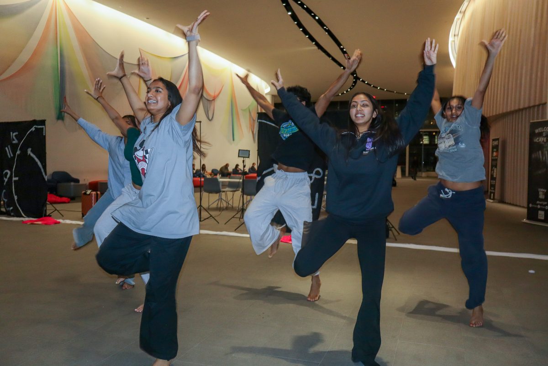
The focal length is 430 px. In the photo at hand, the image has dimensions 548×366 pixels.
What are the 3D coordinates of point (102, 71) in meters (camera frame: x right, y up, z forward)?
(-4.97, 3.22, 12.59)

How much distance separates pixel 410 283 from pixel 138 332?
256cm

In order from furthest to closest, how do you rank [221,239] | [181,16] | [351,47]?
[351,47], [181,16], [221,239]

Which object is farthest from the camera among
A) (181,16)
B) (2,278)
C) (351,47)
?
(351,47)

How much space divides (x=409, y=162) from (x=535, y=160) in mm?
21107

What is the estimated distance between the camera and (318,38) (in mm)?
15188

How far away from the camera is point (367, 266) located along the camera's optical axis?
2.38m

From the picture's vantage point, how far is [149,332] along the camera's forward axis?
7.38 ft

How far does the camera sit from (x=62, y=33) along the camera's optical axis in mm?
11500

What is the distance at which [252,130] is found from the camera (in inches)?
912

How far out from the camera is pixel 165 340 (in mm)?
2256

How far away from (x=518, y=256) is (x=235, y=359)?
4.39 meters

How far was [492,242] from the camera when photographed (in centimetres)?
654

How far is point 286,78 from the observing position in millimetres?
21609

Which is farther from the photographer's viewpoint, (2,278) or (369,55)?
(369,55)

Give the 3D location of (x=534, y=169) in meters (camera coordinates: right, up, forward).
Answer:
(5.32, 0.27, 8.87)

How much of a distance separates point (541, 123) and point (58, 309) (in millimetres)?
9189

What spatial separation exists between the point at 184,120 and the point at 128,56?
12.6 meters

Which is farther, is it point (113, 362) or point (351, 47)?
point (351, 47)

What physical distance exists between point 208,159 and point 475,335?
16.4 m

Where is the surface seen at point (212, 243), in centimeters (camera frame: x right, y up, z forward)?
(-88, -86, 620)

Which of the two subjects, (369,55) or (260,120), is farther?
(369,55)

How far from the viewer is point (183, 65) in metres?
16.1
